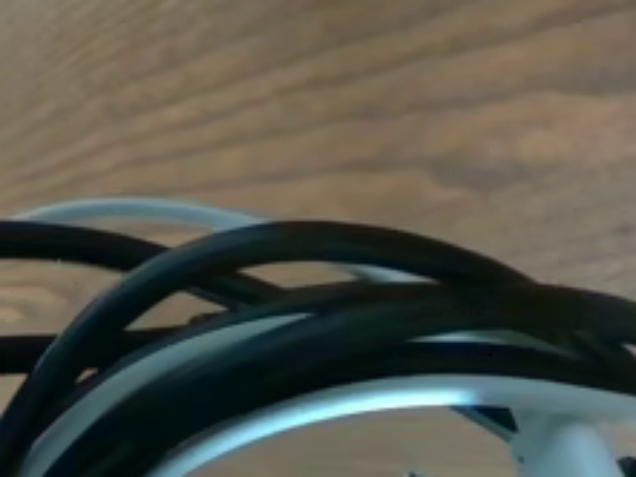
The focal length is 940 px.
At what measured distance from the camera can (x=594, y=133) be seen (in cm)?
23.0

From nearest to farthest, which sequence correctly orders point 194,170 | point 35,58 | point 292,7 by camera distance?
point 292,7 < point 194,170 < point 35,58

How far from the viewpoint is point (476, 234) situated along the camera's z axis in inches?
10.26

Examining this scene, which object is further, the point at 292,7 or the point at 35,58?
the point at 35,58

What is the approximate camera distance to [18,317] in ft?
1.635

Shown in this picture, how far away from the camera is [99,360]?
10.8 centimetres

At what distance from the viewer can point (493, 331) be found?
120mm

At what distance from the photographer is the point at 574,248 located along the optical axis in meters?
0.242

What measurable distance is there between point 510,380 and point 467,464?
17.7 centimetres

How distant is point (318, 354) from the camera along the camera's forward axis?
0.364ft

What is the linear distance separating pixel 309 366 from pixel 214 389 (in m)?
0.011

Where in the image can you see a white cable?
[165, 211]

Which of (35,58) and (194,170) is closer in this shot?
(194,170)

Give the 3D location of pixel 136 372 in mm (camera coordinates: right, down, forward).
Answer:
(-21, 15, 106)

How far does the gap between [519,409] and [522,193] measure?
0.441 ft

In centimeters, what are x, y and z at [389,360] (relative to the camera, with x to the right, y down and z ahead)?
(0.8, 1.4, 11.3)

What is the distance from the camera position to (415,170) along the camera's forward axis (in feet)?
0.885

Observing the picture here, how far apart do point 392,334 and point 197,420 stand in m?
0.025
